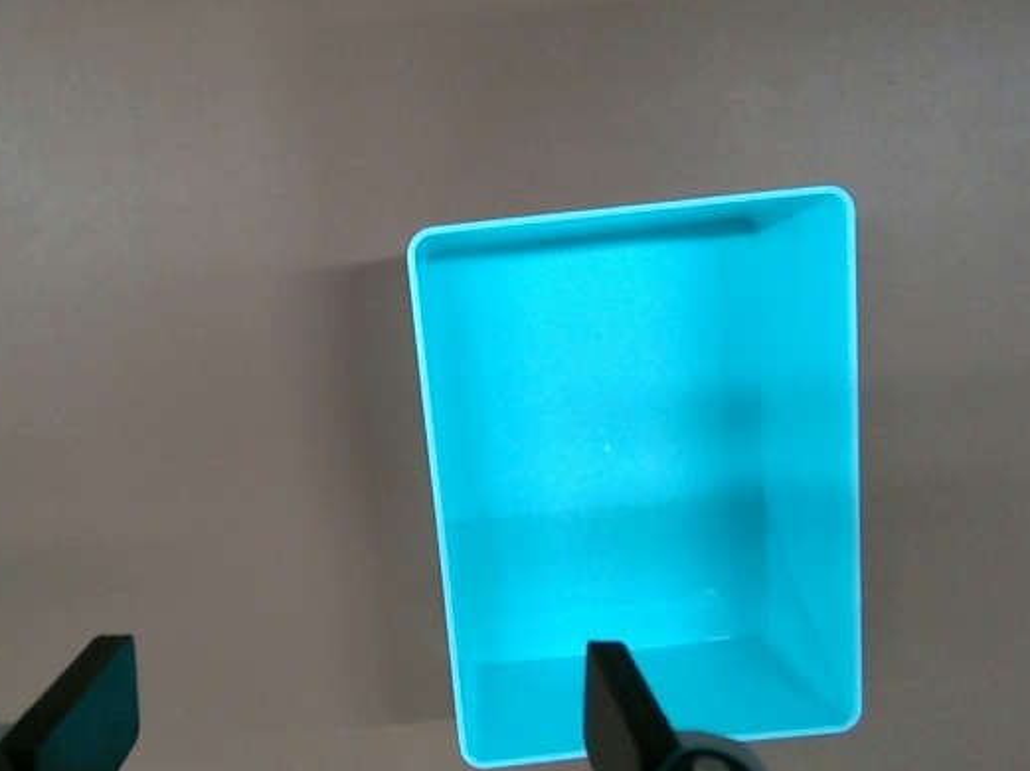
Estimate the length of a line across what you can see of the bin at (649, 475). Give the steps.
Real size ≈ 25.8 cm
Edges: (435, 500), (858, 456)
Size in pixels = √((858 - 435)² + (500 - 456)²) = 425 px
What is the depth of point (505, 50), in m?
0.491
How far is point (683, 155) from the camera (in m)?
0.499
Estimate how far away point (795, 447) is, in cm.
48.1
